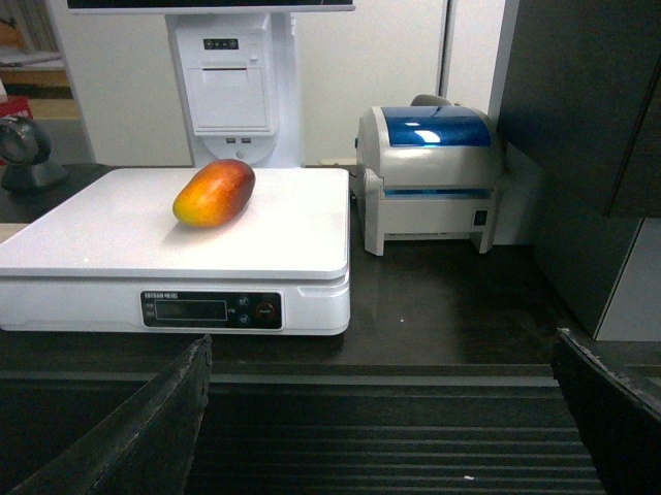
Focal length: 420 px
Check whether the width of the mango seen at <217, 195> is under 120 millimeters. Yes or no? yes
How far from the camera would you say the white scale seen at <152, 275> is? 375 millimeters
How distant is the mango seen at <217, 195> from the white scale seen at <152, 275>? 102 millimeters
